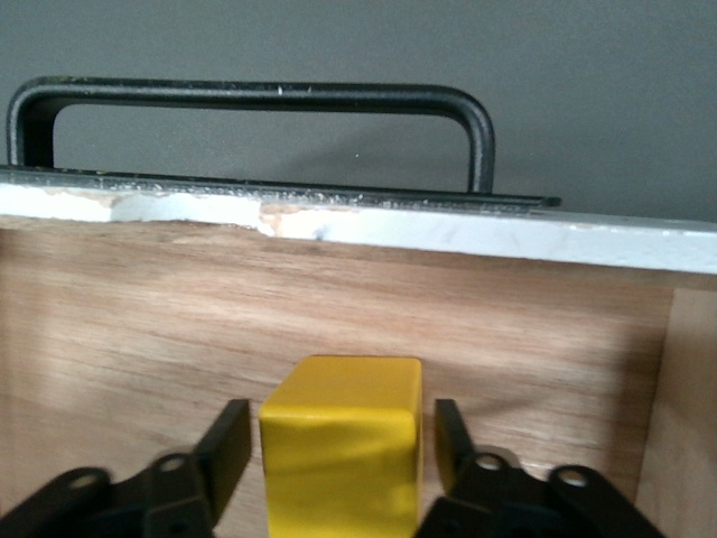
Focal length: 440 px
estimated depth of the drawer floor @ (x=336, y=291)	0.174 m
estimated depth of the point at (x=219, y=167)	0.289 m
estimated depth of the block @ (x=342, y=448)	0.131 m
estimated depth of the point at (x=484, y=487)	0.101 m
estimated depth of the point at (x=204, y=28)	0.270 m
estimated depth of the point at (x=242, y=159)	0.285 m
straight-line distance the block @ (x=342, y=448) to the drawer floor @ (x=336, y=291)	0.063 m
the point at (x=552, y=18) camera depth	0.241 m
